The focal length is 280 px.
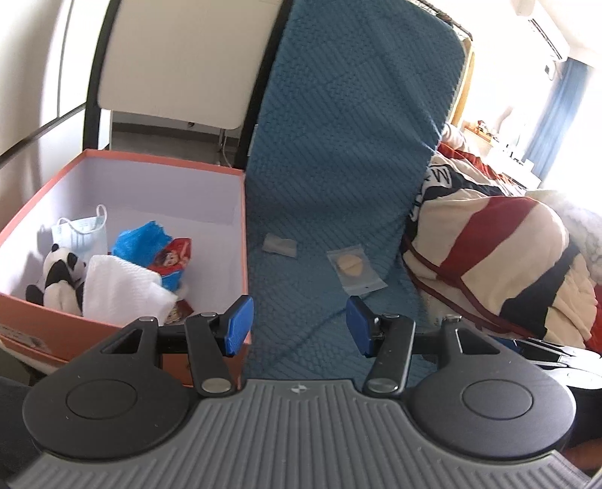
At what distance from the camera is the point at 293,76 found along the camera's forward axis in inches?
15.71

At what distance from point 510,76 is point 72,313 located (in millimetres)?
3395

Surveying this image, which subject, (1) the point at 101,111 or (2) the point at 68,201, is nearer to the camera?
(2) the point at 68,201

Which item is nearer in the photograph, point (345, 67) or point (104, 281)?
point (104, 281)

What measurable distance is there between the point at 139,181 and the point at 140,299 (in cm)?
28.1

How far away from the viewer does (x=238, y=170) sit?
467mm

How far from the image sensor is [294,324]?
0.392 m

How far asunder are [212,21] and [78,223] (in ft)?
1.253

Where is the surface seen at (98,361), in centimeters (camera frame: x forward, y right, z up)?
(5.8, -5.8, -3.6)

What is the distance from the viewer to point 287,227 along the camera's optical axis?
538mm

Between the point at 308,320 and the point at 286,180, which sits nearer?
the point at 308,320

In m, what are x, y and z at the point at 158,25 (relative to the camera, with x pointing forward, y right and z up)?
(0.332, -0.244, 0.360)

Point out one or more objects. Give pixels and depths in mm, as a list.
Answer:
- light blue face mask (85, 231): 322 mm
- white folded cloth (120, 292): 242 mm
- red snack packet (175, 256): 354 mm
- toy panda (62, 278): 247 mm
- blue knitted blanket (339, 158): 489 mm
- crumpled blue bag (141, 243): 336 mm

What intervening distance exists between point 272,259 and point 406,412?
45.1 cm

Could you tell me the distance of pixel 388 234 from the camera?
0.578 metres

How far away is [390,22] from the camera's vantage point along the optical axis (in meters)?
0.369

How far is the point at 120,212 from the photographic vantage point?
0.447 metres

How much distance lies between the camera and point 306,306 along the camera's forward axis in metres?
0.428
